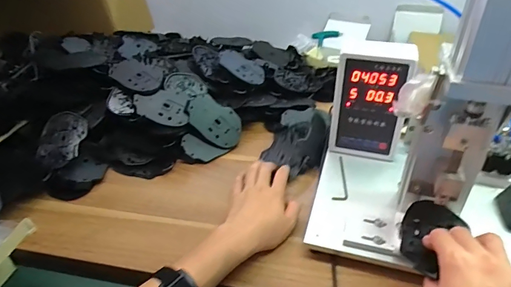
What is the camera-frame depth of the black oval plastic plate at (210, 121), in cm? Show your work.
Opposite edges: (187, 105), (240, 137)
Actual size parallel to the image plane ≈ 11.4 cm
Apparent size = √((240 - 187)² + (137 - 105)²) = 62 px
Focal length ≈ 370 px
Distance = focal length × actual size / apparent size = 370 × 11.4 / 62 = 68.0 cm
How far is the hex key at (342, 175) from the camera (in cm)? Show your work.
Opposite edges: (342, 156), (334, 200)
Actual size parallel to the image plane ≈ 7.1 cm
Apparent size = √((342 - 334)² + (200 - 156)²) = 45 px
Distance = focal length × actual size / apparent size = 370 × 7.1 / 45 = 58.4 cm
